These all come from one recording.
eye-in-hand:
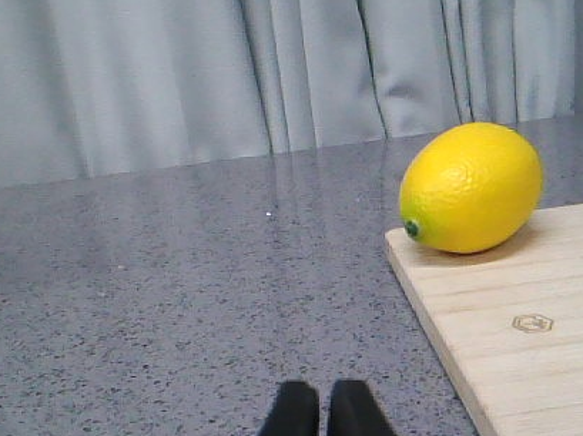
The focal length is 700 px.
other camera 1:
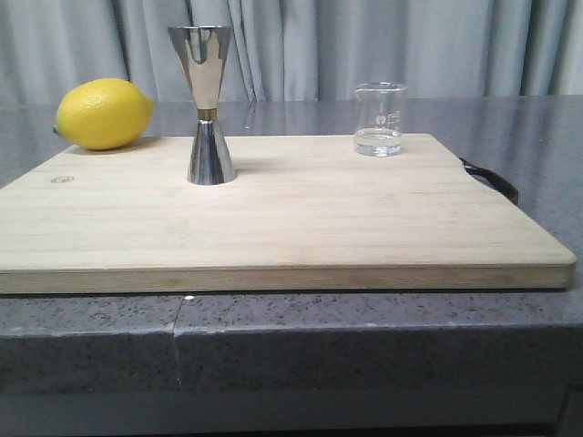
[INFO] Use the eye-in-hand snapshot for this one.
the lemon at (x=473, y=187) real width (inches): 3.0
